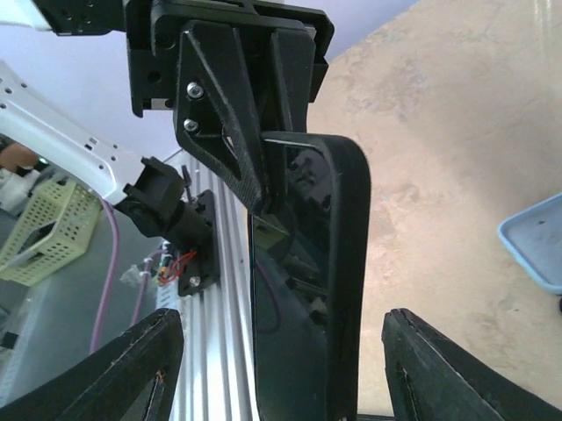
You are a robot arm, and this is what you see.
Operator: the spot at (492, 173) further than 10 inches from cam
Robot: yes
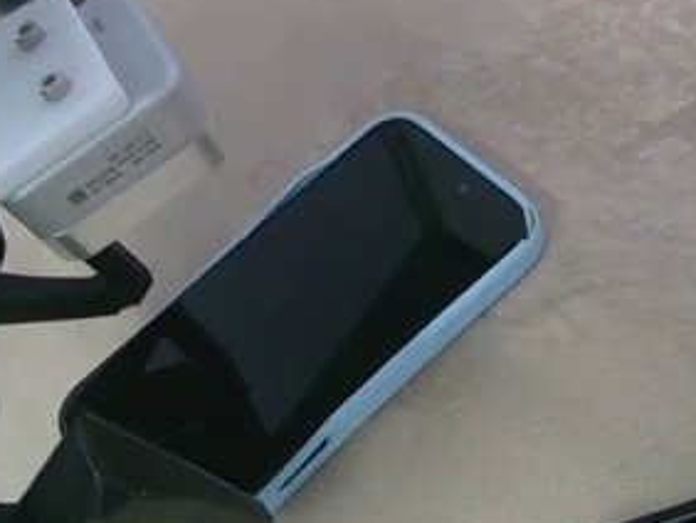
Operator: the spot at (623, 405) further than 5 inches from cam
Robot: yes
